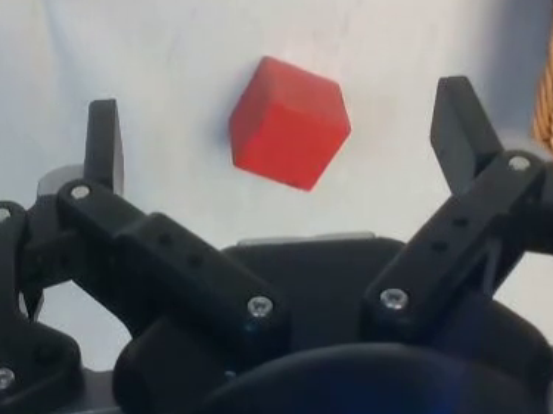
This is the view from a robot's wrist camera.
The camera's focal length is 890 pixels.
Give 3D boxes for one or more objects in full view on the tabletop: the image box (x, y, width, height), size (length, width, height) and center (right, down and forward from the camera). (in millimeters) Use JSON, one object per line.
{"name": "red cube", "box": [230, 57, 121, 133], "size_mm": [53, 49, 49], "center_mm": [4, -51, 524]}

